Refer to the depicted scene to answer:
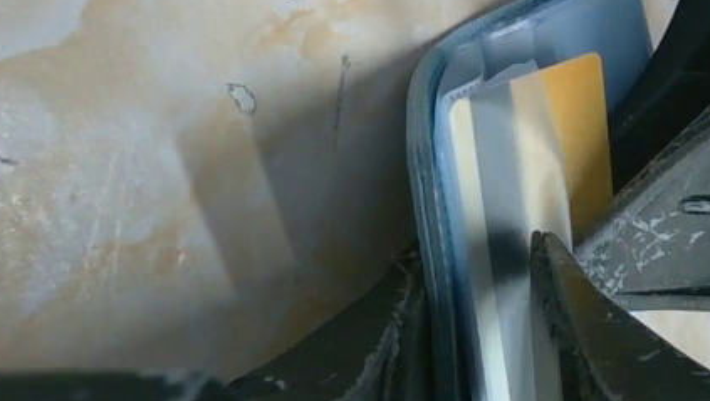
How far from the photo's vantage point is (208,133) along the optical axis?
11.5 centimetres

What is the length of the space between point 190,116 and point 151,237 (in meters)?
0.019

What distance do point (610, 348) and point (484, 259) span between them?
5.1 centimetres

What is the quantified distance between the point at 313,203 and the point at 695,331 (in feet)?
0.752

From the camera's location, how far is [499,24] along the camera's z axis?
0.157 metres

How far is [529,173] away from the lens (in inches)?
5.75

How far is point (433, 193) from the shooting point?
12.4 cm

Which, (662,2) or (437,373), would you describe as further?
(662,2)

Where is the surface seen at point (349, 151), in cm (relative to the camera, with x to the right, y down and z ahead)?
(0.0, -0.9, 13.8)

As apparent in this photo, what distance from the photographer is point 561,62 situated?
0.548ft

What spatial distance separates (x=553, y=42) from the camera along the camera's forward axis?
0.167 metres

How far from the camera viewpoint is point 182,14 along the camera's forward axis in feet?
0.366

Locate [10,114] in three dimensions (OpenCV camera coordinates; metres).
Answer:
(-0.041, -0.011, 0.095)

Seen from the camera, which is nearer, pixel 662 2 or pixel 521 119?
pixel 521 119

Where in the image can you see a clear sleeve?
[485, 304]

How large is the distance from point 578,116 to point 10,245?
0.368 feet

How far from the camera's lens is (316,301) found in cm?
13.2

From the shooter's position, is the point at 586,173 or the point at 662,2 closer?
the point at 586,173
